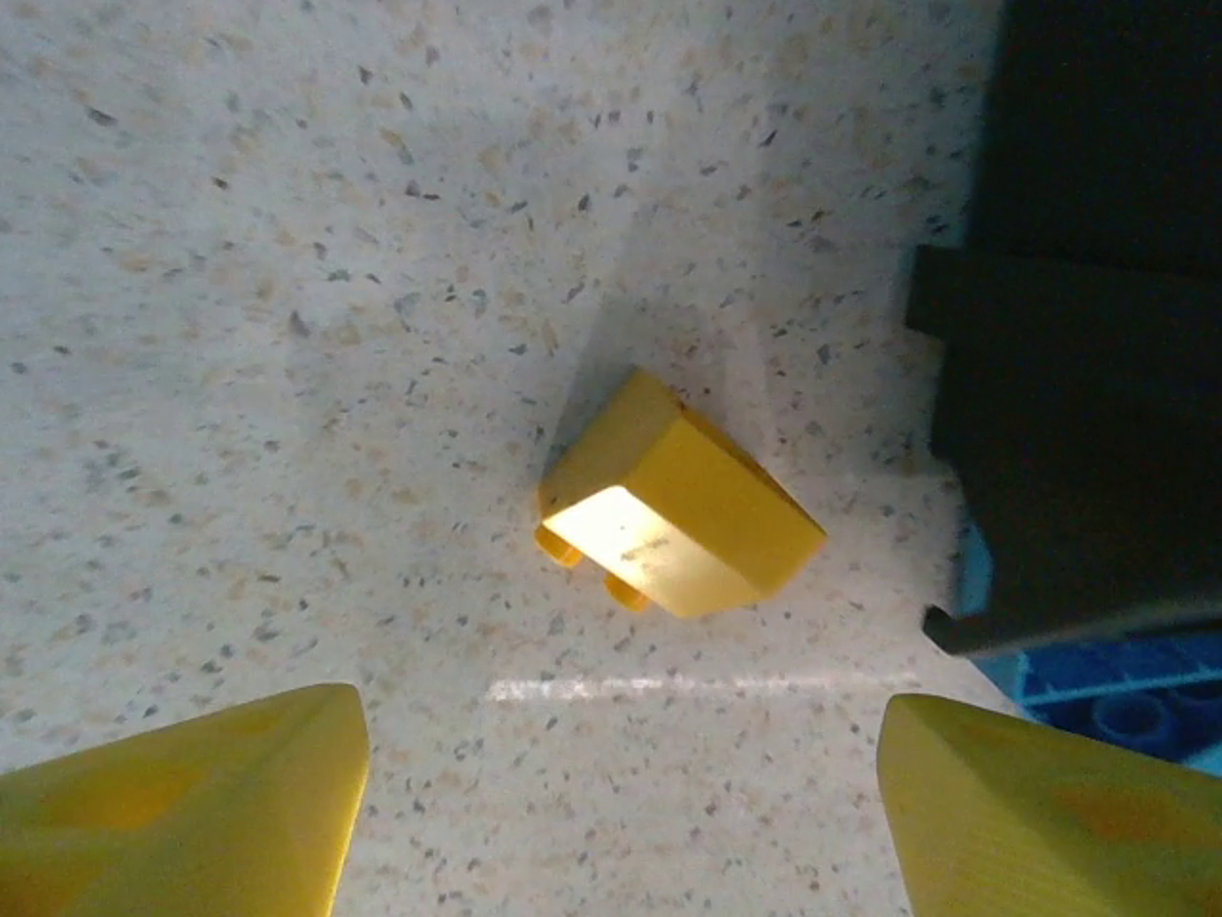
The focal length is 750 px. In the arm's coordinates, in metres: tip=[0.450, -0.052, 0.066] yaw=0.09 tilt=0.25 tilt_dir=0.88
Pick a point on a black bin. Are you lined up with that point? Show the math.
Black bin: pixel (1089, 421)
Spot straight below the gripper: (575, 563)
Error right in the image ~ 0.063 m
Error up in the image ~ 0.035 m
Image right, in the arm's axes = (cos(yaw), sin(yaw)) = (cos(0.09), sin(0.09)) = (0.996, 0.090)
Image up, in the arm's axes = (-sin(yaw), cos(yaw)) = (-0.090, 0.996)
Move = error right * image right + error up * image up = 0.063 * (0.996, 0.090) + 0.035 * (-0.090, 0.996) = (0.060, 0.041) m
Goal = tip + move = (0.450, -0.052) + (0.060, 0.041) = (0.510, -0.011) m
Distance to move = sqrt(0.060**2 + 0.041**2) = 0.073 m
Lined up (within 0.02 m)? 0.073 >= 0.02, so no
